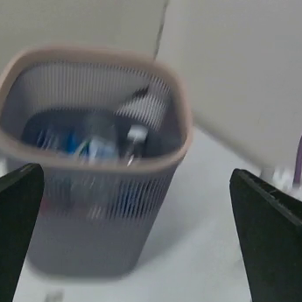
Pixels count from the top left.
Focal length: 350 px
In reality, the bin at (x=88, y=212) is 0.181 metres wide.
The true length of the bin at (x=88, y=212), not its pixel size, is 0.343 metres.
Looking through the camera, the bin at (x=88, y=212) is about 0.394 metres away.
